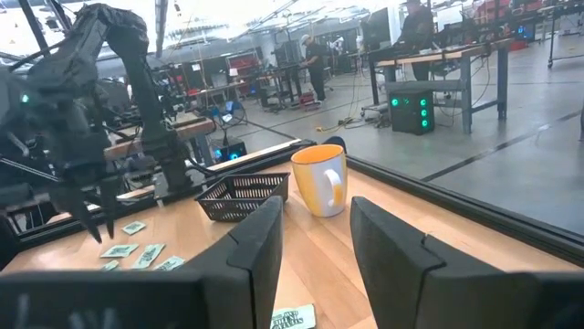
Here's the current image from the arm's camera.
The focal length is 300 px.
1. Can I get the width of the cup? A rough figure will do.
79 millimetres.
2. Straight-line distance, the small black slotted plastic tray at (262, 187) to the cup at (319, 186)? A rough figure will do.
180 millimetres.
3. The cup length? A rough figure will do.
124 millimetres.
